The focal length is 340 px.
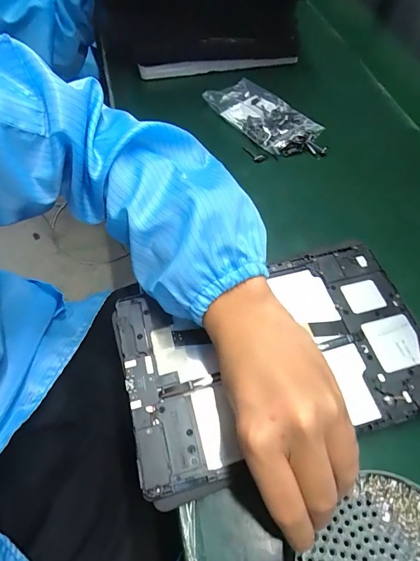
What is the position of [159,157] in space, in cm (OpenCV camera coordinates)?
(-4.1, -10.0, 28.0)

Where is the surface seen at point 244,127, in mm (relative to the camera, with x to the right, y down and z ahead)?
(46, -201, 454)

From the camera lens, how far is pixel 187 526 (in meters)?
0.24

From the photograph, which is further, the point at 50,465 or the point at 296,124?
the point at 296,124

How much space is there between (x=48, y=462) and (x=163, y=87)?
0.54 metres

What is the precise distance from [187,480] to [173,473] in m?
0.01

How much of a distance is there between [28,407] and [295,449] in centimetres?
29.4

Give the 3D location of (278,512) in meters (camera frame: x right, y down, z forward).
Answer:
(0.035, 0.119, 0.177)

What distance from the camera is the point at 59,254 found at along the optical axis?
1.25 metres

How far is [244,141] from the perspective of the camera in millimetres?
447

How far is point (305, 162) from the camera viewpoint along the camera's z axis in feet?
1.42

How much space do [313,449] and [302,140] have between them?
36.8 centimetres

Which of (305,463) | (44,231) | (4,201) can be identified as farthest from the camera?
(44,231)

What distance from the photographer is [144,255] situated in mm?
269

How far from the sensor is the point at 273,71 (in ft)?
1.82

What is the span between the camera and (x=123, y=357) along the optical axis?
27.1cm

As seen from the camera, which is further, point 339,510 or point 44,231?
point 44,231

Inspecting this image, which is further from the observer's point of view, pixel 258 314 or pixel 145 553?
pixel 145 553

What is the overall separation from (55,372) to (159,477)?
21.8cm

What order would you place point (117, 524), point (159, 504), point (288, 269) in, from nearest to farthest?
point (159, 504)
point (288, 269)
point (117, 524)

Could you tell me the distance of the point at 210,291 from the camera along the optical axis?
0.23 m

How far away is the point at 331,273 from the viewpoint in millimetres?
314

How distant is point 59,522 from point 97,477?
53 millimetres
